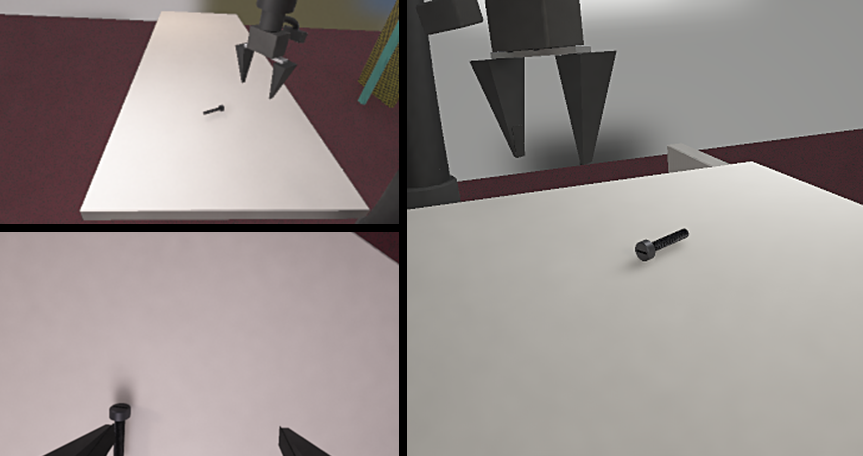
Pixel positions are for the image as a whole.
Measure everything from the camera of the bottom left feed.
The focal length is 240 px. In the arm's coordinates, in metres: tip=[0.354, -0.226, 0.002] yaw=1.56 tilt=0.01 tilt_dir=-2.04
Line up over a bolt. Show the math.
Bolt: at (119, 417)
Going straight down, the gripper lands at: (205, 375)
Offset right in the image ≈ -0.075 m
Offset up in the image ≈ -0.034 m
Image right, in the arm's axes = (cos(yaw), sin(yaw)) = (cos(1.56), sin(1.56)) = (0.011, 1.000)
Image up, in the arm's axes = (-sin(yaw), cos(yaw)) = (-1.000, 0.011)
Move = offset right × image right + offset up × image up = -0.075 × (0.011, 1.000) + (-0.034) × (-1.000, 0.011) = (0.033, -0.075) m
New position = tip + move = (0.354, -0.226) + (0.033, -0.075) = (0.387, -0.301) m
Distance to move = √(0.033² + (-0.075)²) = 0.082 m
Lined up to begin with (within 0.02 m)? 0.082 ≥ 0.02, so no
